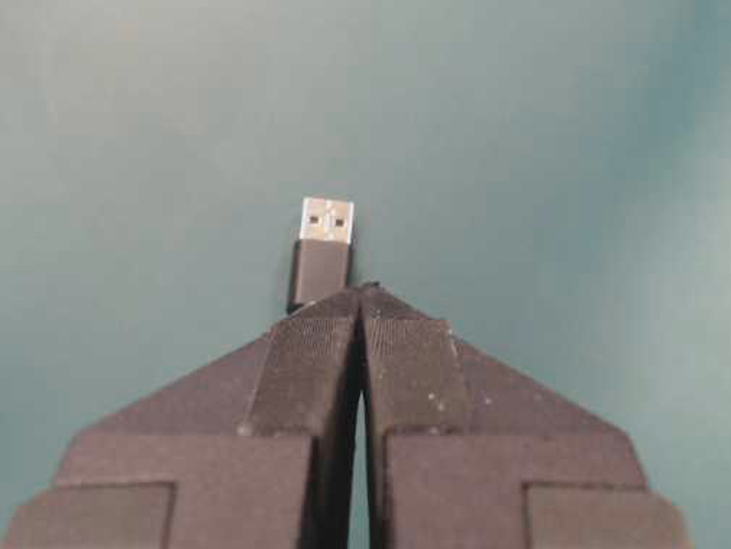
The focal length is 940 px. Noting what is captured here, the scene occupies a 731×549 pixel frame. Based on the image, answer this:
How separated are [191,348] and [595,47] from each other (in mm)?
151

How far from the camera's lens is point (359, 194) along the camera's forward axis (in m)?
0.25

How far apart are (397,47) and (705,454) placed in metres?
0.14

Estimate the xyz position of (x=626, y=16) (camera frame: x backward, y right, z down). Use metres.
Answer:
(-0.291, 0.080, -0.079)

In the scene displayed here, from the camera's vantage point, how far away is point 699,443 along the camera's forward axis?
21.4cm

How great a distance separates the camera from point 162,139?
257 millimetres

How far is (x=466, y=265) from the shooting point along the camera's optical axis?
0.791ft

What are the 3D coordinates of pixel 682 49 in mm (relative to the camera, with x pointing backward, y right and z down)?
(-284, 95, -67)

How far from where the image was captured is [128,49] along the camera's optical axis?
0.27m

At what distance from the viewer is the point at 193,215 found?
245mm

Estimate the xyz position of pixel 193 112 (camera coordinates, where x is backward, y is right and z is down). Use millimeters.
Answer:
(-262, -48, -45)

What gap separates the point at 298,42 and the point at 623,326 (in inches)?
4.90

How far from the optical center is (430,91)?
0.882 feet

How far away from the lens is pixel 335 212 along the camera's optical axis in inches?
9.58

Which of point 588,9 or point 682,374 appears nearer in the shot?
point 682,374

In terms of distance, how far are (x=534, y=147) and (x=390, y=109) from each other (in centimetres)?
4.2

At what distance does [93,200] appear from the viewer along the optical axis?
0.25 metres

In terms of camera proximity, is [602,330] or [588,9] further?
[588,9]

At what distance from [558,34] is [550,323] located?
0.10 metres
